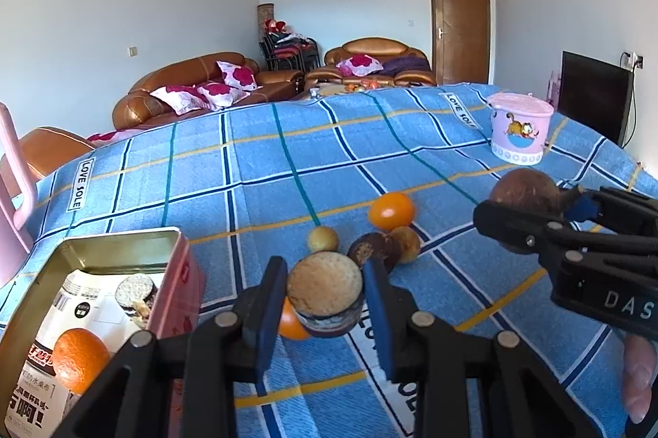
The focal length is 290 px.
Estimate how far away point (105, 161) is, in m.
0.336
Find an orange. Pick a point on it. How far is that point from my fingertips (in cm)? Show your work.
Where the fingertips would meet: pixel (324, 267), depth ≈ 13.1 cm
Orange: pixel (392, 211), depth ≈ 24.0 cm
Ahead = object depth - fingertip depth = 24.0 - 13.1 = 10.9 cm
Right of the fingertips ≈ 5.7 cm
Down from the fingertips ≈ -1.9 cm
Straight-line distance = √(ahead² + right² + down²) = √(10.9² + 5.7² + (-1.9)²) = 12.4 cm
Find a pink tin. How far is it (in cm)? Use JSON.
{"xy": [520, 119], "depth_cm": 30.9}
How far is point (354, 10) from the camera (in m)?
3.555
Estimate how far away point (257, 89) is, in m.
2.868
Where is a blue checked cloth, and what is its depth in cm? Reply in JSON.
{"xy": [245, 181], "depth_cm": 32.2}
